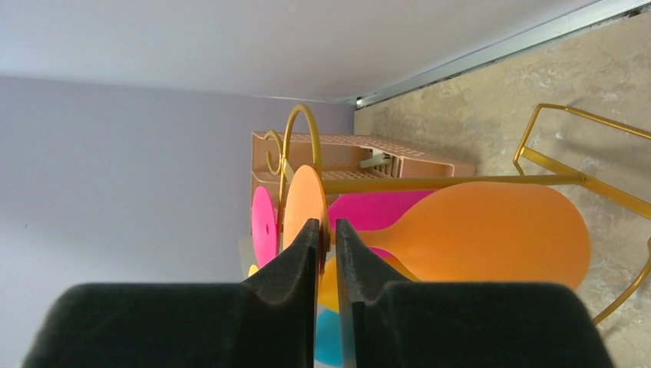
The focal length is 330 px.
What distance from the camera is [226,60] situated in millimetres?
527

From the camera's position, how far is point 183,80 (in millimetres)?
641

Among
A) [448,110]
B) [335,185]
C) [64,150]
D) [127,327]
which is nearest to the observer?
[127,327]

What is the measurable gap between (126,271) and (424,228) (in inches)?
29.02

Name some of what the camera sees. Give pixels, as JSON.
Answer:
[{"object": "rack", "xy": [430, 182]}, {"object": "orange wine glass bowl", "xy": [491, 230]}]

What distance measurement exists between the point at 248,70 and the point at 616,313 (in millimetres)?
602

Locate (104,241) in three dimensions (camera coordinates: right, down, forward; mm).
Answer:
(-471, 109, 685)

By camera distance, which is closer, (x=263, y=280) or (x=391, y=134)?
(x=263, y=280)

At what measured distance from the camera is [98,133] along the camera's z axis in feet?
2.184

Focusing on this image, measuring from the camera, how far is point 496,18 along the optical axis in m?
0.393

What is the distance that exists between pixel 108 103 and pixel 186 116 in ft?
0.480

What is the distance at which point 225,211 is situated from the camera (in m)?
0.771

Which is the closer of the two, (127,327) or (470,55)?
(127,327)

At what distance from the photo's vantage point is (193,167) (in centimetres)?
73.9

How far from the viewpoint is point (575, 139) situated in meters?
0.368

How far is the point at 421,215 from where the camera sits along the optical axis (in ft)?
0.566

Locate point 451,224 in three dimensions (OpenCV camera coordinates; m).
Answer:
(0.061, 0.018, 0.169)

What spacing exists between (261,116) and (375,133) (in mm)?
272
